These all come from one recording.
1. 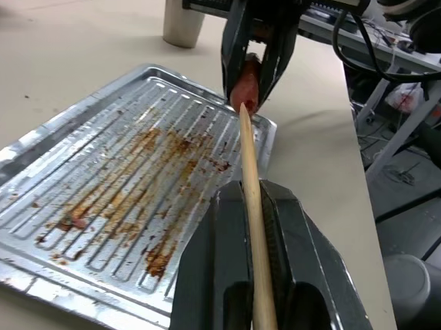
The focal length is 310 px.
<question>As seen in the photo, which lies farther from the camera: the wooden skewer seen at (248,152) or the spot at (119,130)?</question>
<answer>The spot at (119,130) is the more distant one.</answer>
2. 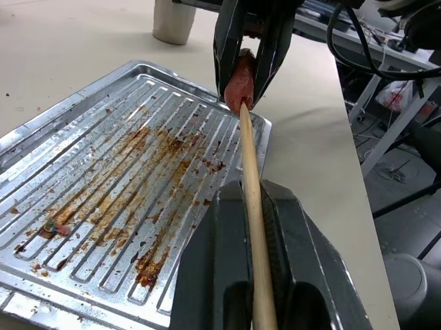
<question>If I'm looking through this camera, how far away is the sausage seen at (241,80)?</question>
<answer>I'd estimate 0.162 m.</answer>
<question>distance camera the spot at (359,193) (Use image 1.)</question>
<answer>0.262 m from the camera.</answer>
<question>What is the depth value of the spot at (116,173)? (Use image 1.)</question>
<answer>0.191 m.</answer>
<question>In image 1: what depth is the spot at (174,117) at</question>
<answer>I'd estimate 0.259 m.</answer>
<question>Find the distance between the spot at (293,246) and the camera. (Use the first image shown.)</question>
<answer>The spot at (293,246) sits about 0.065 m away.</answer>
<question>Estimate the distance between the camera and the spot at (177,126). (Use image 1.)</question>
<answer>The depth is 0.250 m.</answer>
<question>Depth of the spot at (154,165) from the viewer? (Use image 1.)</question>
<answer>Depth: 0.207 m.</answer>
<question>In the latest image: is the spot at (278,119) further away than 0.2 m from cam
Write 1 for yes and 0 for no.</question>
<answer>1</answer>
